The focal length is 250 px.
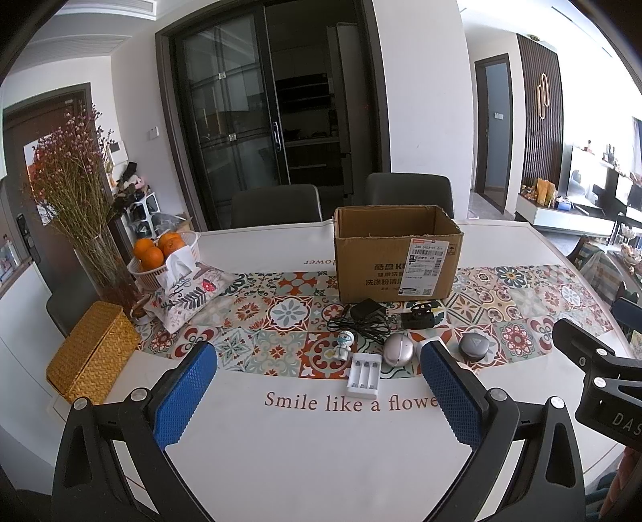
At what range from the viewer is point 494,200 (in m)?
2.841

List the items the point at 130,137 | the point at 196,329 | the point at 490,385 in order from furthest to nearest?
the point at 130,137 > the point at 196,329 > the point at 490,385

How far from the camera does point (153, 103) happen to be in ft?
4.132

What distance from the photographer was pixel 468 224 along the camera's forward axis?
744mm

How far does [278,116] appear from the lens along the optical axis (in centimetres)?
143.1

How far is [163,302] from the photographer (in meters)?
0.479

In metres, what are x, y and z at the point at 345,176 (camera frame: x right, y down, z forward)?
(0.211, -0.747, 1.800)

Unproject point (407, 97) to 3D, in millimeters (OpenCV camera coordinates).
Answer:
(551, -1088, 1176)

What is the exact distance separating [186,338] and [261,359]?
193 millimetres

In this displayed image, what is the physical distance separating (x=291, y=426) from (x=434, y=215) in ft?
1.659

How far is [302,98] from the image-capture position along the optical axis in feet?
9.068

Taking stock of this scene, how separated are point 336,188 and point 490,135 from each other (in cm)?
263.0

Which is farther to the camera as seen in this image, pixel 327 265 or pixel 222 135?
pixel 222 135

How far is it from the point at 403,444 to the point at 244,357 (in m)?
0.307

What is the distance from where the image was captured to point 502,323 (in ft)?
1.280

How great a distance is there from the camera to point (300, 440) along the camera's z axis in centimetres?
28.7

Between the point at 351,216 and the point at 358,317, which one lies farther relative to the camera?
the point at 351,216
